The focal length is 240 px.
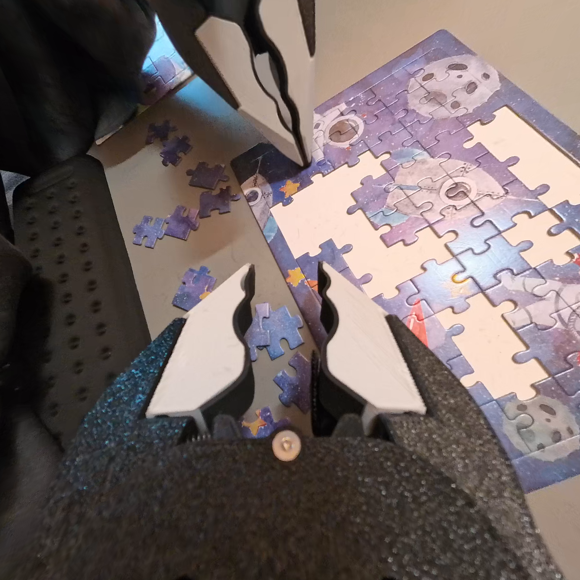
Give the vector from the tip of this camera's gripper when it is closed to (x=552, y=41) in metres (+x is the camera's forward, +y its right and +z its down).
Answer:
(0.028, 0.195, -0.169)

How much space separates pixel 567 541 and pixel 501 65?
301 mm

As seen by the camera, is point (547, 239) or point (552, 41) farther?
point (552, 41)

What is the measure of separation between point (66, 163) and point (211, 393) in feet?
1.160

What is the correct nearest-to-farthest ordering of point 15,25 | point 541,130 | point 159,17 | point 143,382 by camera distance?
point 143,382 → point 159,17 → point 541,130 → point 15,25

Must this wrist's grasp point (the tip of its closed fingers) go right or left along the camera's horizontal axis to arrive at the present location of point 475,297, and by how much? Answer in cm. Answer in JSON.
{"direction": "right", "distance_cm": 11.7}

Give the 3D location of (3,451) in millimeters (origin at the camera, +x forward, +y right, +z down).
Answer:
(166, -196, 110)

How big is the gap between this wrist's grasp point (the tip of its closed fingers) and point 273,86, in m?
0.213

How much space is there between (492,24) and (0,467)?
1.603 feet

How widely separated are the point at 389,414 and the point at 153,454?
0.183 feet

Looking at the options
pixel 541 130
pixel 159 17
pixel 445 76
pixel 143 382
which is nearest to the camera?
pixel 143 382

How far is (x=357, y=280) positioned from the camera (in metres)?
0.174

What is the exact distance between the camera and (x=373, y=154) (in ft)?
0.646

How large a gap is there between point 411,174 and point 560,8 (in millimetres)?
170

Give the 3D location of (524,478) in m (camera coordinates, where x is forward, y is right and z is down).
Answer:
(0.125, 0.121, 0.097)

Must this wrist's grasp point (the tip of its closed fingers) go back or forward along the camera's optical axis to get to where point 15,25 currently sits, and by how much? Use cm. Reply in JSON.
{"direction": "forward", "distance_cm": 6.6}

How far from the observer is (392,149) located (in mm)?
192

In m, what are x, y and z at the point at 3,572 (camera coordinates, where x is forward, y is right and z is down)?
(0.147, -0.173, 0.171)

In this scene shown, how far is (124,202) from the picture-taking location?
258 millimetres

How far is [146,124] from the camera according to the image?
0.281 meters

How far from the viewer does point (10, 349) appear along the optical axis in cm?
20.4

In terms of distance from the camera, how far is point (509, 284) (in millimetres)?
149

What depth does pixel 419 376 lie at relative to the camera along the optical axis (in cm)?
7.0

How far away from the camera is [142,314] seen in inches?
8.40

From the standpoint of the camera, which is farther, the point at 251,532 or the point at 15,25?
the point at 15,25

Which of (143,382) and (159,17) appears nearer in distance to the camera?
(143,382)

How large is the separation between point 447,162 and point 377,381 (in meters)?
0.186
